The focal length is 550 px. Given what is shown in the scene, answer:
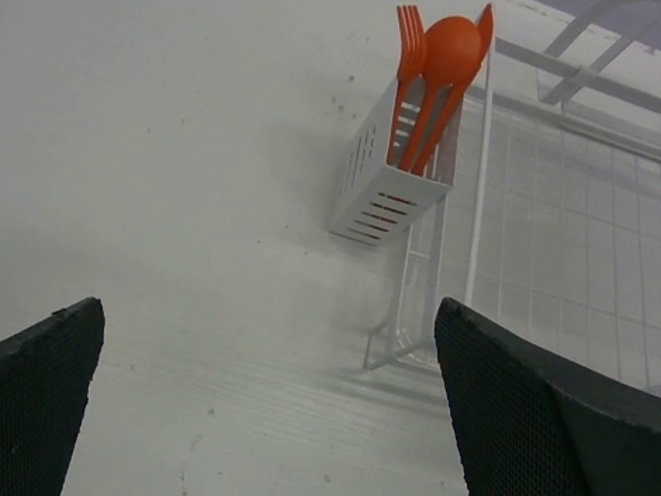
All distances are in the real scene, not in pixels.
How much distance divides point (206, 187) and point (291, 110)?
0.362 ft

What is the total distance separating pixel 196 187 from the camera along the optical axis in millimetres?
428

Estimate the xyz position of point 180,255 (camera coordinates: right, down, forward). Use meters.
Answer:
(-0.112, 0.005, 0.404)

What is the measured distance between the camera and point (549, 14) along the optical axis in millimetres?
635

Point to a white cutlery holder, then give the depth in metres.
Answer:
(376, 180), 0.362 metres

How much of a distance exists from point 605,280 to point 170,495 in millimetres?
411

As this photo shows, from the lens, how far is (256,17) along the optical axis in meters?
0.510

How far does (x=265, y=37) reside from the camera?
504 mm

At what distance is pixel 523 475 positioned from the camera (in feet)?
0.304

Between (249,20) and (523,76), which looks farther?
(523,76)

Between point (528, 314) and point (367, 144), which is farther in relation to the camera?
point (528, 314)

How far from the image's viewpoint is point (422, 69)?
1.208 feet

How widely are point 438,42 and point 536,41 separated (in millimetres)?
311

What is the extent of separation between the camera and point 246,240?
1.390ft

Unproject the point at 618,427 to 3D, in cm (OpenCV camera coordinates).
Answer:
(3.4, 2.1, 6.6)

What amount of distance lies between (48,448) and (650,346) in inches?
20.36

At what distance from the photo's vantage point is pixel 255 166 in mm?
450

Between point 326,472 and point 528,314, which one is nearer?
point 326,472
